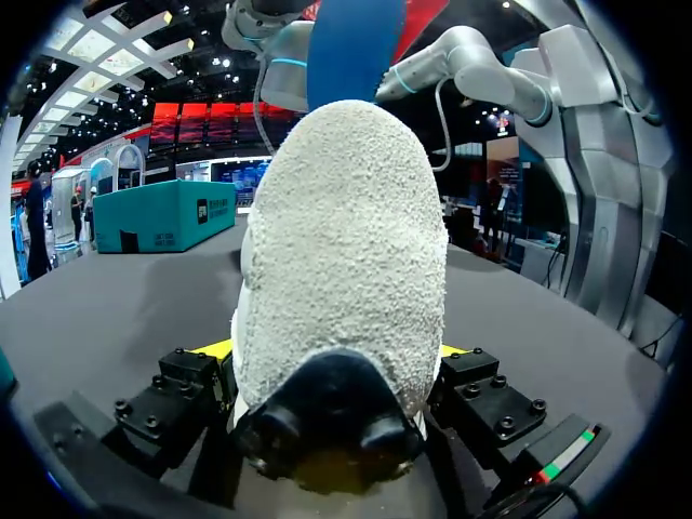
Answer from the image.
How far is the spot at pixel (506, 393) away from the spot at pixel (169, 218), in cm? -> Around 49.4 centimeters.
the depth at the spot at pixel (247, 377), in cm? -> It's about 5.5 centimeters away.
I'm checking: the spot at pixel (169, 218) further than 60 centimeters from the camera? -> No.
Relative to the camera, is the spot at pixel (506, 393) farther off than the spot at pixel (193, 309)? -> No.
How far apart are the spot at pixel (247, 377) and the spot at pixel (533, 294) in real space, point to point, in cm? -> About 35.5 centimeters.
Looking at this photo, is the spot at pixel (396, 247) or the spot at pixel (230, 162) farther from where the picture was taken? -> The spot at pixel (230, 162) is further away.
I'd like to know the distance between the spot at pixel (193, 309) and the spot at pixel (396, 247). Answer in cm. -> Just about 21.0 centimeters.
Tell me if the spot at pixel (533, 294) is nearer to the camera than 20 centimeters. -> No.
